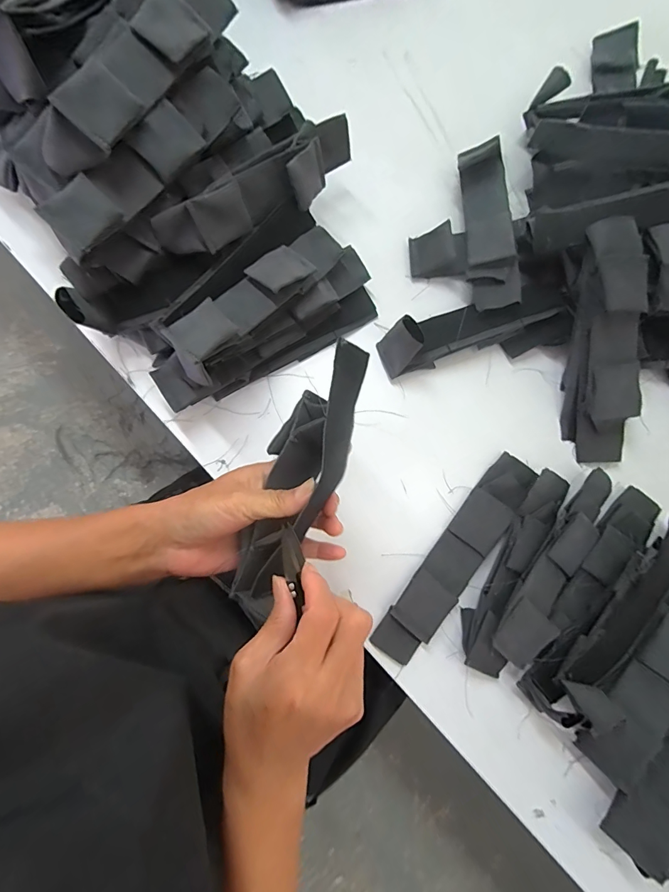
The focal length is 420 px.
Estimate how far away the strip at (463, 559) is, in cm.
40.5
